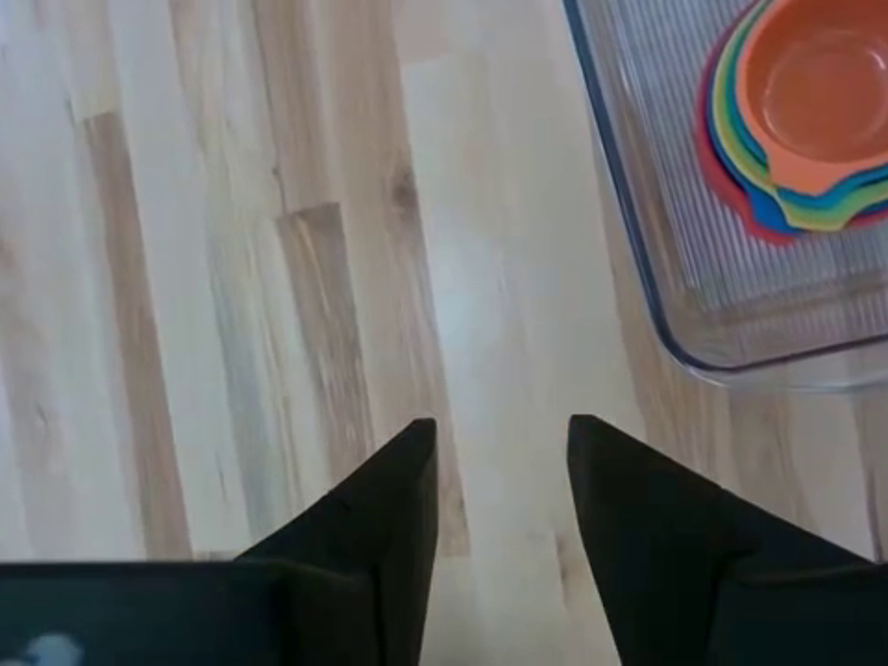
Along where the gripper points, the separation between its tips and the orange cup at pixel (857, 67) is 11 cm.
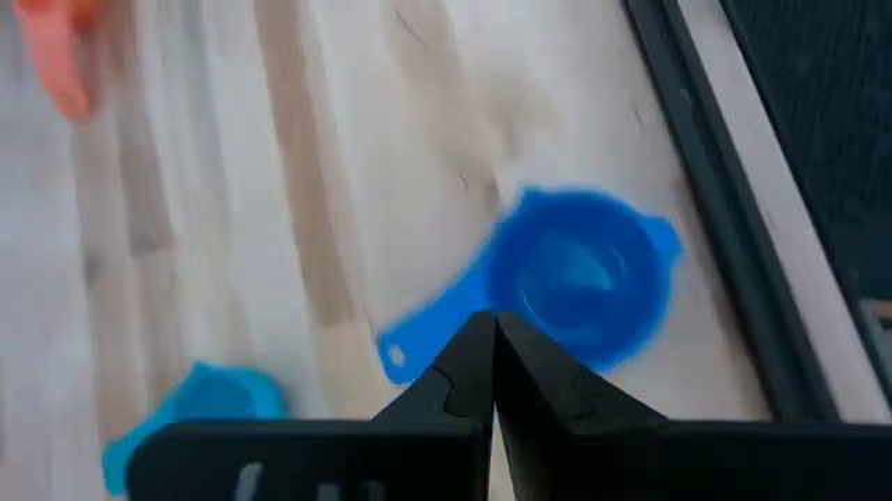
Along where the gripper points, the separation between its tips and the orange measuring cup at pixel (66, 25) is 29 cm.
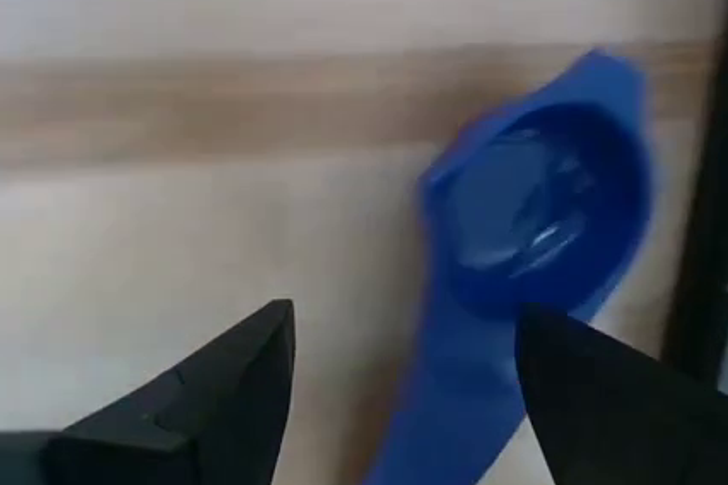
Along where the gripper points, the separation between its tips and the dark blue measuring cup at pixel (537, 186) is 4 cm.
